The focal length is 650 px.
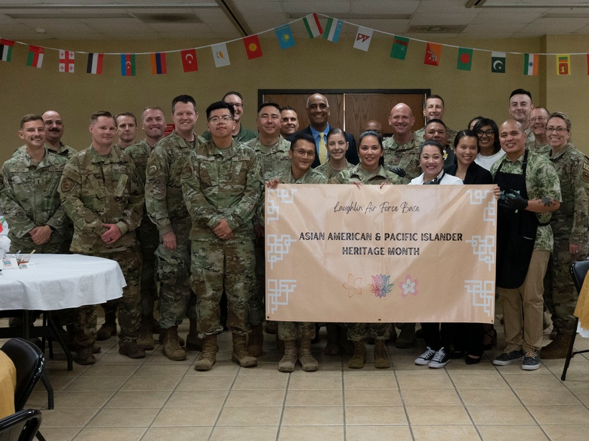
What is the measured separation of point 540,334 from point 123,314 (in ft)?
9.69

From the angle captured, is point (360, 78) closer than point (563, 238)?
No

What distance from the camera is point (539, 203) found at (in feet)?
13.8

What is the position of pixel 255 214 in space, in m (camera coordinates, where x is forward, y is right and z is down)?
(4.69, -0.28, -0.04)

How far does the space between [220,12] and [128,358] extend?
175 inches

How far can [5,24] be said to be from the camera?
8194mm

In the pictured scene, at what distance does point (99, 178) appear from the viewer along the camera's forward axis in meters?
4.66

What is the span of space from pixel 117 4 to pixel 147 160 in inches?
118

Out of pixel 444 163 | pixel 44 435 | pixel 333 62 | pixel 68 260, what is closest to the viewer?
pixel 44 435

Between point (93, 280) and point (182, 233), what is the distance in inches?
45.2

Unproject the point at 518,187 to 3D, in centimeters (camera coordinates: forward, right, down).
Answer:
(429, 149, -22)

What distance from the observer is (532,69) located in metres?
7.62

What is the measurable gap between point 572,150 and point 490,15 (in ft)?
12.0

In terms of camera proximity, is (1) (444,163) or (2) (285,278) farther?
(1) (444,163)

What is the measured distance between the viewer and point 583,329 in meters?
3.70

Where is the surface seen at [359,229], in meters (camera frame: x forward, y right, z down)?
(4.27, 0.43, 0.06)

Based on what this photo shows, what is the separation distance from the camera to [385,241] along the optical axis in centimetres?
427

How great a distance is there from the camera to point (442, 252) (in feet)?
13.9

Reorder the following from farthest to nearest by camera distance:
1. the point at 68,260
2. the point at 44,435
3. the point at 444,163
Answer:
1. the point at 444,163
2. the point at 68,260
3. the point at 44,435

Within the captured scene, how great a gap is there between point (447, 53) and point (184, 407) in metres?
6.96

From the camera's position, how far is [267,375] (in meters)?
4.31

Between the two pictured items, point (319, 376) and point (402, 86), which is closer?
point (319, 376)

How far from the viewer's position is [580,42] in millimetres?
8718
